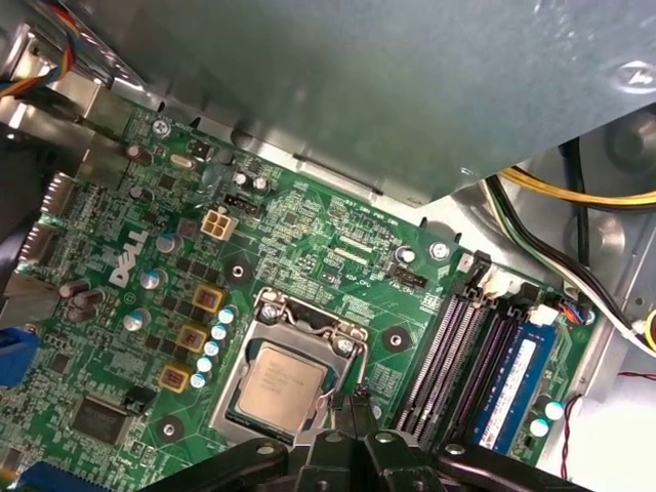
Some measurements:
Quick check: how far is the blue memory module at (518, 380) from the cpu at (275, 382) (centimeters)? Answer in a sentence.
Measured point to point, the blue memory module at (518, 380) and the cpu at (275, 382) are 9.8 centimeters apart.

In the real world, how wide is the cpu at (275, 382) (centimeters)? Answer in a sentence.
The cpu at (275, 382) is approximately 3.1 centimeters in width.

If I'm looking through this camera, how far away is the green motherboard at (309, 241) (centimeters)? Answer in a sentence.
In camera coordinates, the green motherboard at (309, 241) has a depth of 17.9 centimeters.

